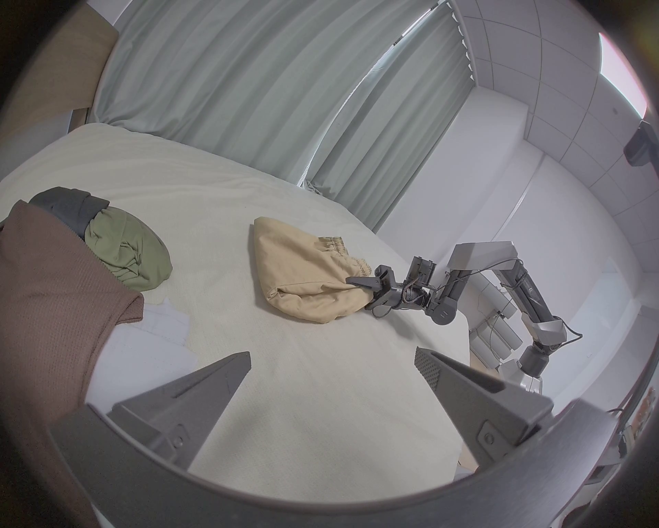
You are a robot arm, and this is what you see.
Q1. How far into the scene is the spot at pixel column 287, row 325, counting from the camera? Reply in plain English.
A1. From the lens, the spot at pixel column 287, row 325 is about 24 cm away.

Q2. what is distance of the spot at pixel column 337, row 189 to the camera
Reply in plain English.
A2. The depth at the spot at pixel column 337, row 189 is 158 cm.

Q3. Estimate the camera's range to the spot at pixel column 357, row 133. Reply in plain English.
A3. The depth of the spot at pixel column 357, row 133 is 120 cm.

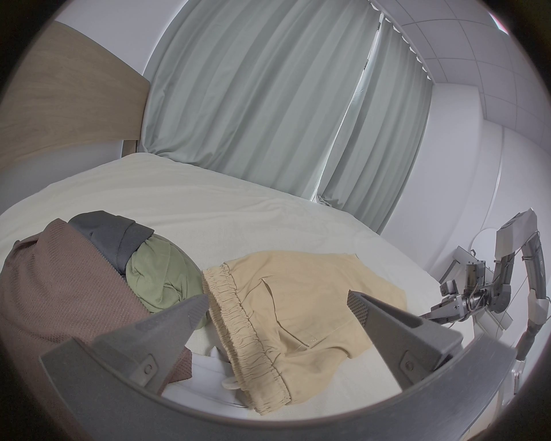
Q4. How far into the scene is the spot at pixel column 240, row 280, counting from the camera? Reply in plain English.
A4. From the lens, the spot at pixel column 240, row 280 is about 17 cm away.

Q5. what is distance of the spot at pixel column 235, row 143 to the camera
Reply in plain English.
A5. The depth at the spot at pixel column 235, row 143 is 96 cm.

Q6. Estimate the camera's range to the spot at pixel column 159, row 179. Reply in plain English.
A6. The depth of the spot at pixel column 159, row 179 is 46 cm.

